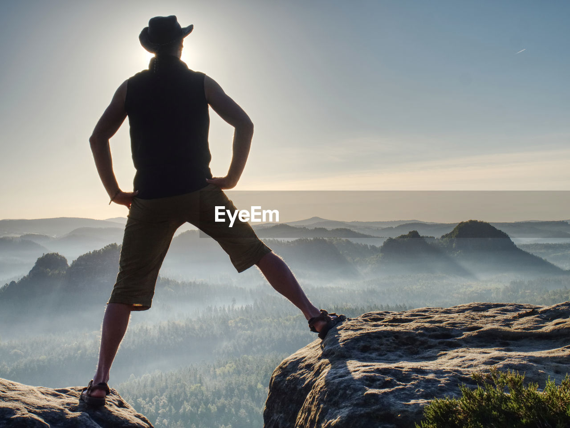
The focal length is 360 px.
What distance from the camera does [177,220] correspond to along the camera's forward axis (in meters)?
4.13

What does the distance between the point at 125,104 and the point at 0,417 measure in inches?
127

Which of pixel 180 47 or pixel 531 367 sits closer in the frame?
pixel 531 367

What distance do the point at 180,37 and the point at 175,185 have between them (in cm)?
180

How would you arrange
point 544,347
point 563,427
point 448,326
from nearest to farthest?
1. point 563,427
2. point 544,347
3. point 448,326

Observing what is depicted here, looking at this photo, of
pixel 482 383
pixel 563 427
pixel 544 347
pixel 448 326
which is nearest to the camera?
pixel 563 427

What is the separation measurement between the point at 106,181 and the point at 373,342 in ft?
11.8

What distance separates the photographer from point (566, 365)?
312 cm

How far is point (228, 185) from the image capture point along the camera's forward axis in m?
4.15

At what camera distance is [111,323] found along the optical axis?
153 inches

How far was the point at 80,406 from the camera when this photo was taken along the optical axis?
3.79 meters

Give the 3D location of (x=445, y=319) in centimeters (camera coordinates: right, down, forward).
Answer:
(218, 144, 489)

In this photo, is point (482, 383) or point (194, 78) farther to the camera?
point (194, 78)

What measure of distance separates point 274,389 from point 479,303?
12.6ft

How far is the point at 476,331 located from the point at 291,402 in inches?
90.7

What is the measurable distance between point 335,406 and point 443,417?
0.87 m

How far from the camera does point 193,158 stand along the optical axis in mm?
4113

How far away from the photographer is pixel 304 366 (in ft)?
13.7

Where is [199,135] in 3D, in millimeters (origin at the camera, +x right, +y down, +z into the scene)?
(-984, -904, 4148)

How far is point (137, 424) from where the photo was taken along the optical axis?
3.89 metres

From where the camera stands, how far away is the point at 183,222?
4145mm

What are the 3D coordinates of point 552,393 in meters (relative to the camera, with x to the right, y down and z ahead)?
(1.52, 1.02, 2.05)
